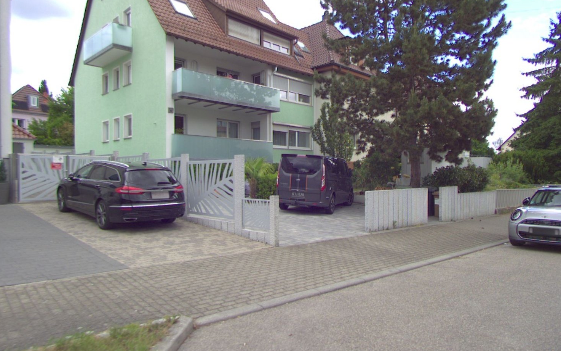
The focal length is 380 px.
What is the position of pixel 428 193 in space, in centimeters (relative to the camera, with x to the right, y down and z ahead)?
(476, 55, 1223)

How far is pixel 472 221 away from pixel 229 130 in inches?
528

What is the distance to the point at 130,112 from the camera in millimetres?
19212

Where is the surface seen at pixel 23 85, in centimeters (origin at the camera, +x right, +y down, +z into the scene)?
(-3148, -1057, 4606)

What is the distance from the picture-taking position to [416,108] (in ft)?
42.6

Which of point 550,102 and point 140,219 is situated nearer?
point 140,219

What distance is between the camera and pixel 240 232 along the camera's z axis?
8.63 metres

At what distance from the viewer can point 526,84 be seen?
1390 inches

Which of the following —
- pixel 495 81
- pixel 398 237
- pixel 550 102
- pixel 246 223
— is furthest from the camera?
pixel 550 102

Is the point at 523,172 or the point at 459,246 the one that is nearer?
the point at 459,246

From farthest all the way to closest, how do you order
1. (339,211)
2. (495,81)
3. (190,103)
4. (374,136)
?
(190,103) > (495,81) > (374,136) > (339,211)

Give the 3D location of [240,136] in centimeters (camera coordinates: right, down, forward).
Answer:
(-230, -219, 2178)

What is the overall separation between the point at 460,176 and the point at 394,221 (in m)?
5.24

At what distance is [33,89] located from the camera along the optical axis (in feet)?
153

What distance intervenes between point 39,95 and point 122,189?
48.0 metres

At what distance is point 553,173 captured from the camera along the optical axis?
33.7 metres

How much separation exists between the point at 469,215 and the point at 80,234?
13083 mm

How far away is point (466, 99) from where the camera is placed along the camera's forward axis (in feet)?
43.7

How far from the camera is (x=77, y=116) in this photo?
82.1 ft

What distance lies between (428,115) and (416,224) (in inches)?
143

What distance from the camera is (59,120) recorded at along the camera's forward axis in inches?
1380

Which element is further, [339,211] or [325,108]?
[325,108]

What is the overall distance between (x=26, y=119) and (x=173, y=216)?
148 feet
